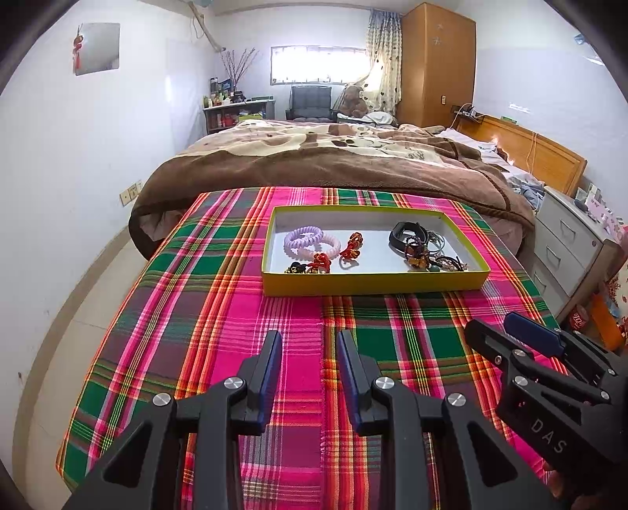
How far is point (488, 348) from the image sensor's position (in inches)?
4.19

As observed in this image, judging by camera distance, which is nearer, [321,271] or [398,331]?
[398,331]

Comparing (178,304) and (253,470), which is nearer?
(253,470)

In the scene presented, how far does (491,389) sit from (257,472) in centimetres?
21.8

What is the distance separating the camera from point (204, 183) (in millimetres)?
704

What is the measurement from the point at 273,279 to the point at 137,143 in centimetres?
181.1

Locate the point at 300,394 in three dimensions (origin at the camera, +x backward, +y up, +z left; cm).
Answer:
(-17.7, -9.6, 0.9)

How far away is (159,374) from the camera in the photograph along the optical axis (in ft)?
0.579

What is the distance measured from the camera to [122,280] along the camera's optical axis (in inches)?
40.33

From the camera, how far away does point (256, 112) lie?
2.201 meters

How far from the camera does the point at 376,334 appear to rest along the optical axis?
0.222 m

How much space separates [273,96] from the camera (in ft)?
7.486

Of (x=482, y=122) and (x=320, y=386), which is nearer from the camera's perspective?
(x=320, y=386)

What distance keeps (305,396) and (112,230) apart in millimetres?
1623

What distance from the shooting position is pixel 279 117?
2433 millimetres

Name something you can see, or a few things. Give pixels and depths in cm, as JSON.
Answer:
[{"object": "bed", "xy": [333, 156], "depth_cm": 84.6}]

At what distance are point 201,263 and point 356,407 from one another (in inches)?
11.10

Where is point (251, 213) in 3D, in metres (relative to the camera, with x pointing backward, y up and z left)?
(-0.397, 0.106, 0.103)
